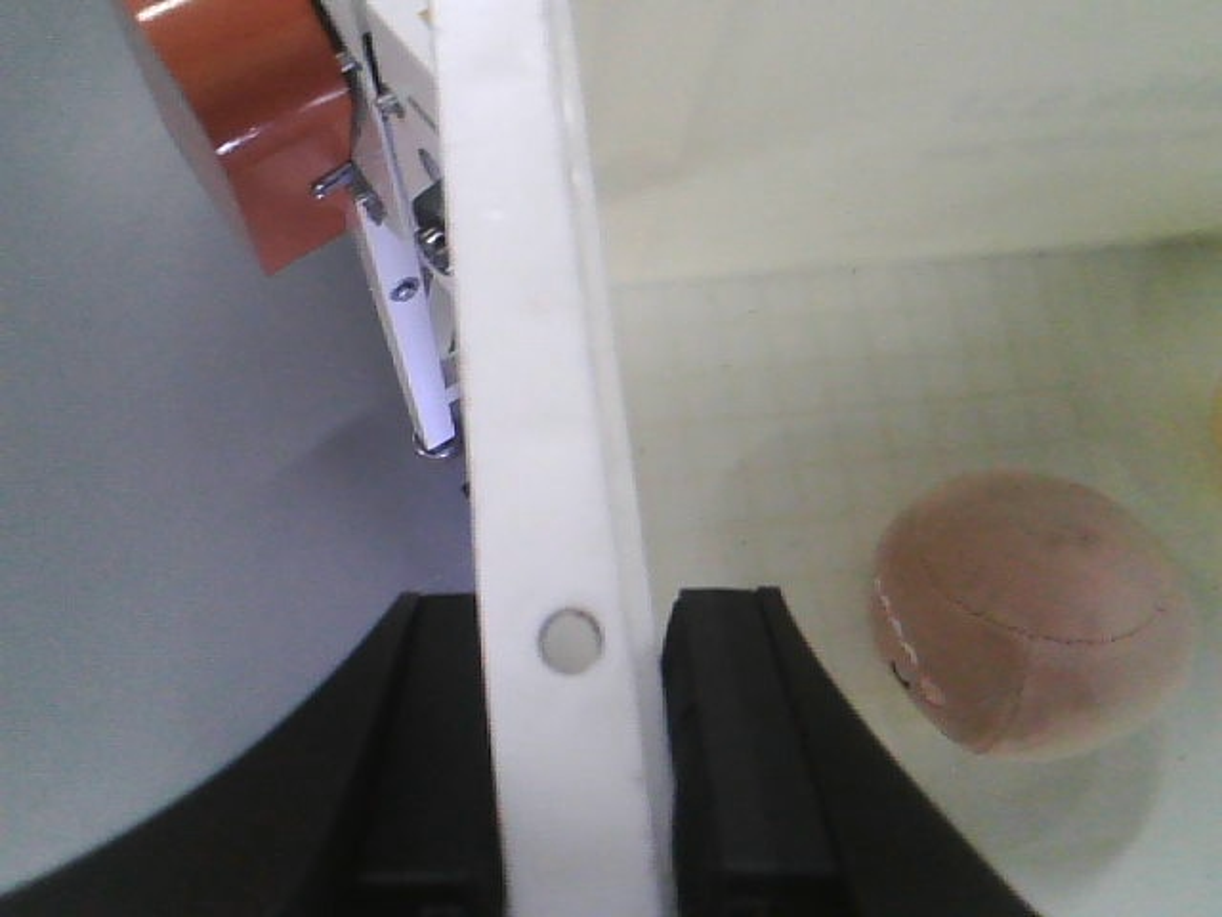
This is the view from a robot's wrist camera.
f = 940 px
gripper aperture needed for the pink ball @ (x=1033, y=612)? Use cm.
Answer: Probably around 8.1 cm.
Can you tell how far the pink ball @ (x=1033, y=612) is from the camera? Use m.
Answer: Its depth is about 0.257 m.
